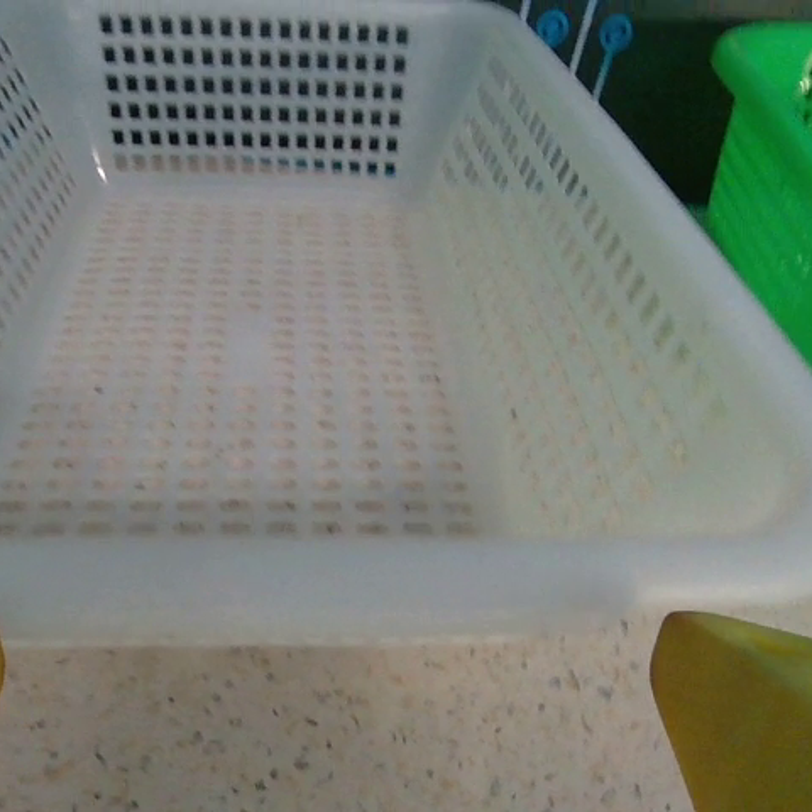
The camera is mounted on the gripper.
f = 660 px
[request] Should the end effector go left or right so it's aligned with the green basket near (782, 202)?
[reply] right
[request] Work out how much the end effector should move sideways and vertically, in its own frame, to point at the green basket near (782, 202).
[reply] right: 19.6 cm, up: 2.3 cm
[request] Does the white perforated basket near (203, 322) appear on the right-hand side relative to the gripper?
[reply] no
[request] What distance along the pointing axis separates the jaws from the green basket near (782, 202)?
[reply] 22.6 cm
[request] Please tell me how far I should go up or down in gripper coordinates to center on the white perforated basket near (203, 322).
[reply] down: 3.1 cm
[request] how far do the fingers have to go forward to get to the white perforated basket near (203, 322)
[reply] 22.0 cm
